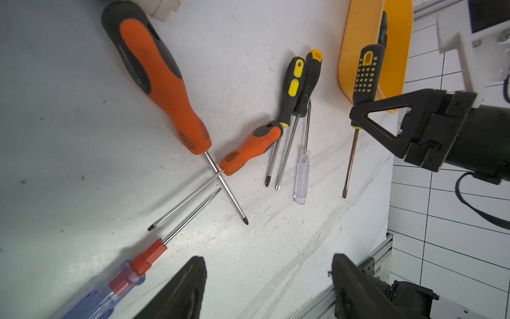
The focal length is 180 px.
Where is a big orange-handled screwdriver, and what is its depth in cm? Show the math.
Location: (149, 62)
Edges: (149, 97), (181, 76)
Size in the image = √((181 − 149)² + (97 − 76)²) = 38 px
Physical size ≈ 2.6 cm
Distance from the camera = focal length × physical size ÷ size in the image = 180 × 2.6 ÷ 38 = 12.3 cm
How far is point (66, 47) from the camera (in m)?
0.109
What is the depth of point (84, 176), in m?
0.118
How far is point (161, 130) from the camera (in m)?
0.146
